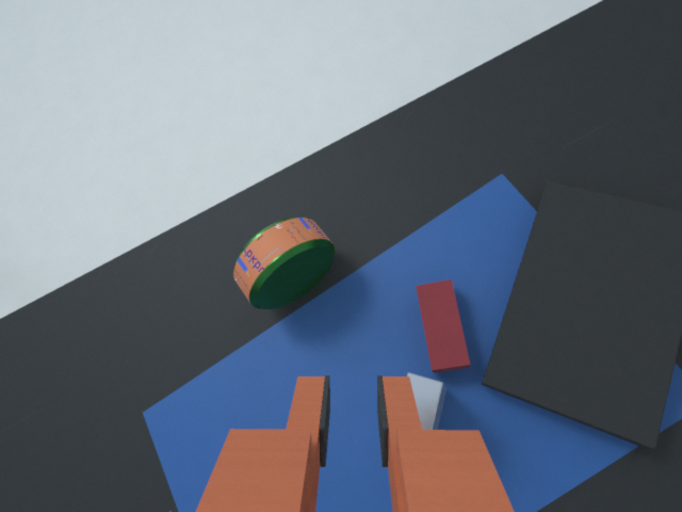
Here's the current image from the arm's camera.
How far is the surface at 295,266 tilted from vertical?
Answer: 0°
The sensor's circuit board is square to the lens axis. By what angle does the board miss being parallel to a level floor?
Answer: 24°
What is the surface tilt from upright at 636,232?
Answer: 90°
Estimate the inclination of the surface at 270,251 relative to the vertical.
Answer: 89°
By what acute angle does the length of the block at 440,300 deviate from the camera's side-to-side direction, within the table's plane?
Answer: 83°
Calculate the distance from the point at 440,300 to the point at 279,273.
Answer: 13 centimeters
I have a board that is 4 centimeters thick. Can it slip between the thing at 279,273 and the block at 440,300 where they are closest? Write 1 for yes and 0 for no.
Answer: 1
